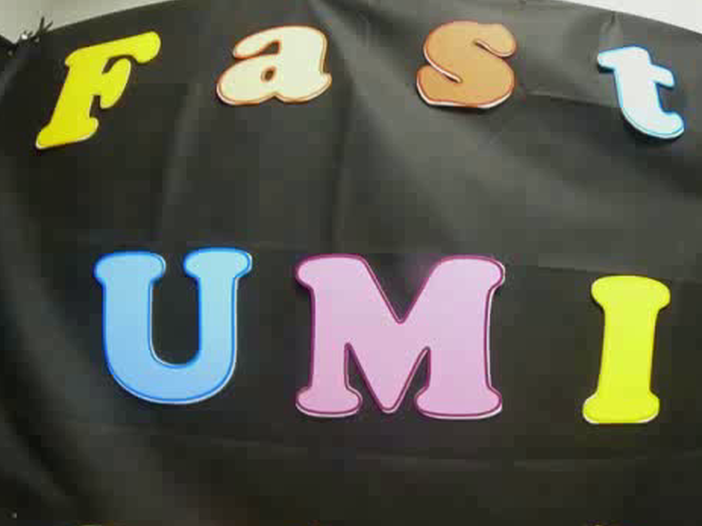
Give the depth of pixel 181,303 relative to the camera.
89 cm
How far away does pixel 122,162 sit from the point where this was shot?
96 cm
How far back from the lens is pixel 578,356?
78 cm
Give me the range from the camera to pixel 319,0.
100 cm
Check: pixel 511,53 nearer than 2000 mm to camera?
Yep
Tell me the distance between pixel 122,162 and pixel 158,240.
23 cm
